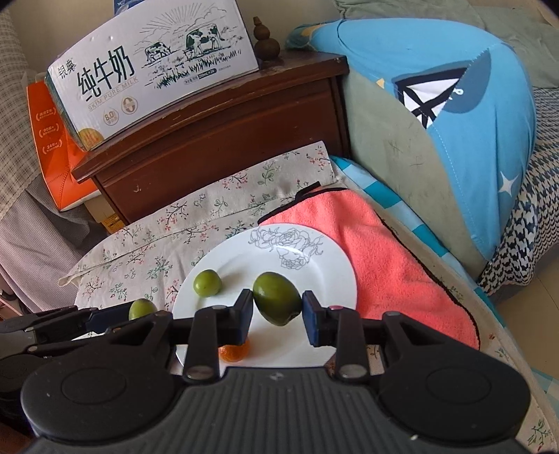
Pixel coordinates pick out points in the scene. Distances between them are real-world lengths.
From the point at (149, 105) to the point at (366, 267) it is 40.5 centimetres.
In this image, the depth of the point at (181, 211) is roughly 40.3 centimetres.
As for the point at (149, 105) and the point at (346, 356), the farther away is the point at (149, 105).
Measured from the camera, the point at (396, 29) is 18.9 centimetres away.
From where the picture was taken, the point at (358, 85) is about 32.4 centimetres away.
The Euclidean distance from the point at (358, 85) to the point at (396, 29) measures 13.5 centimetres.
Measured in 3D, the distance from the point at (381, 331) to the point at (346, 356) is 2.7 centimetres.
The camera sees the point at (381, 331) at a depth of 8.4 centimetres.
